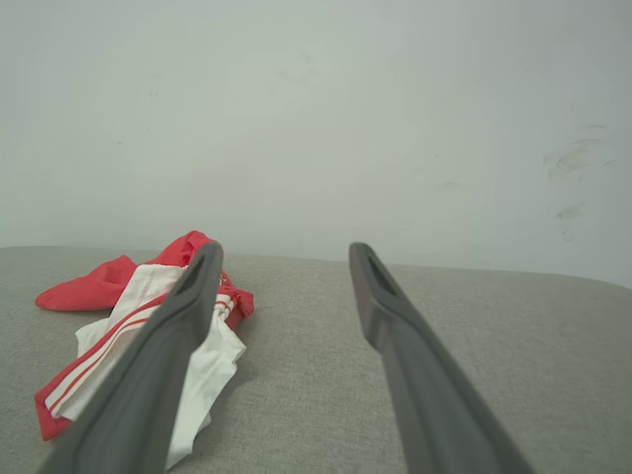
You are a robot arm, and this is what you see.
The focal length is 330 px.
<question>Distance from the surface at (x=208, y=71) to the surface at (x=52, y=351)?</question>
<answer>51.2 centimeters</answer>
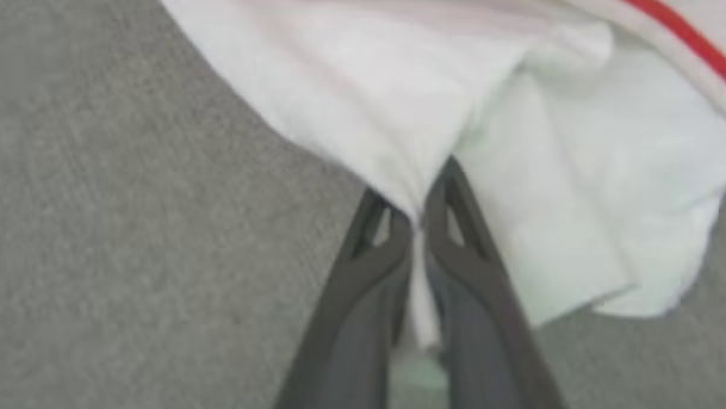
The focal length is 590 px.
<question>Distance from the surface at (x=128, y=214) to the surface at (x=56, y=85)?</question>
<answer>3.8 centimeters</answer>
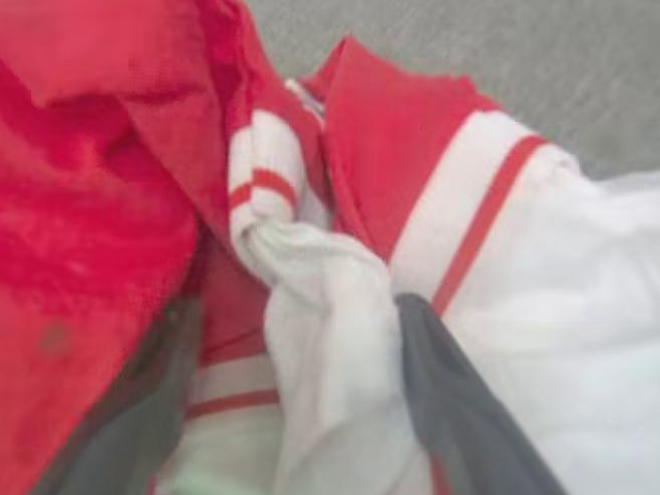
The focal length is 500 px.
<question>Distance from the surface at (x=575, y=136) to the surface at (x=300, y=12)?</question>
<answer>10.2 centimeters</answer>
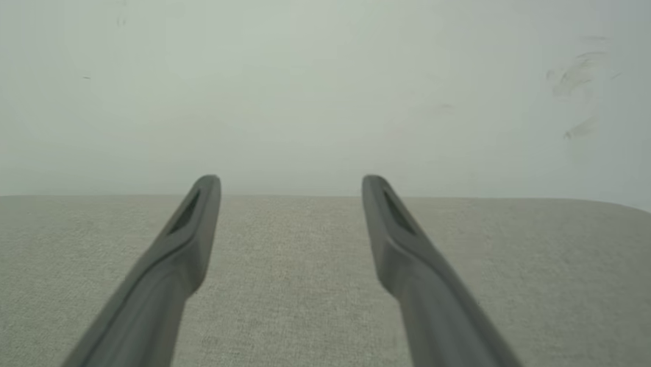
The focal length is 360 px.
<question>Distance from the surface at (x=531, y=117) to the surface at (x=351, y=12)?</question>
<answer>34.1 centimeters</answer>
